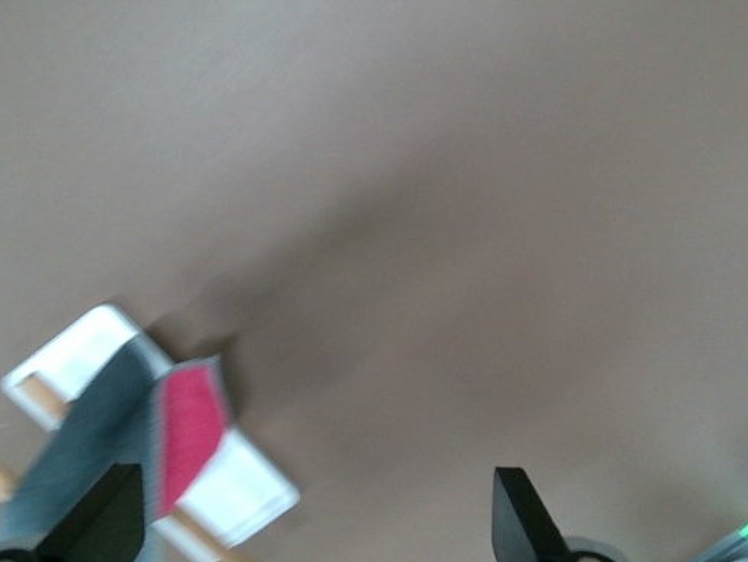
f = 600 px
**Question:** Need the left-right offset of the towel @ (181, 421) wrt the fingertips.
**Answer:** Something like 0.113 m left.

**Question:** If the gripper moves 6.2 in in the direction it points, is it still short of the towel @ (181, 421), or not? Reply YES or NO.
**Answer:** YES.

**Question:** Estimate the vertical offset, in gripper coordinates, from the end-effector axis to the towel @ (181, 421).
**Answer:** Shift 0.074 m down.

